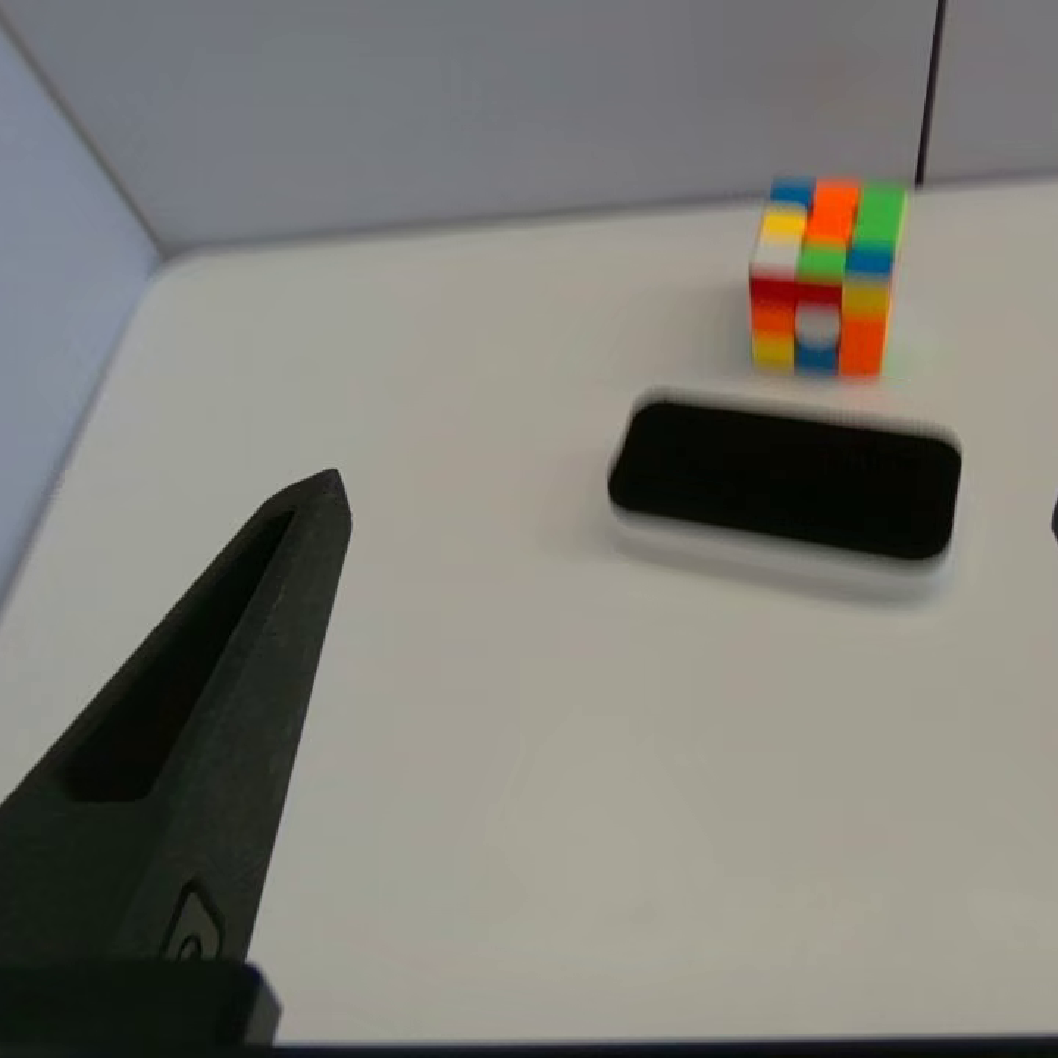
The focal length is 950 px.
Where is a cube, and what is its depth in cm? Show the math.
Pixel: (828, 275)
Edge pixels: (808, 373), (836, 180)
Apparent size = √((836 − 808)² + (373 − 180)²) = 195 px
True size ≈ 8.0 cm
Depth = focal length × true size ÷ apparent size = 950 × 8.0 ÷ 195 = 39.0 cm
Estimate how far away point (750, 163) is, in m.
0.465
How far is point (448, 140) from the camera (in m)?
0.459
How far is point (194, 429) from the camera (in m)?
0.448
